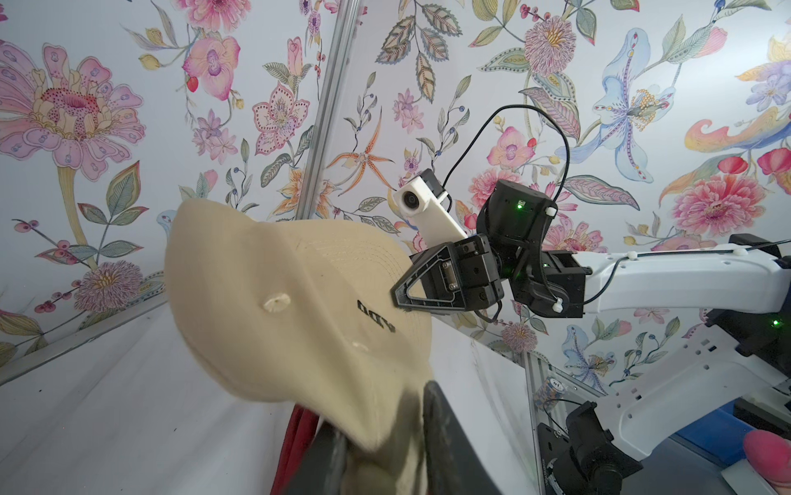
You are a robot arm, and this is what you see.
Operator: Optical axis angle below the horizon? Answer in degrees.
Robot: 25°.
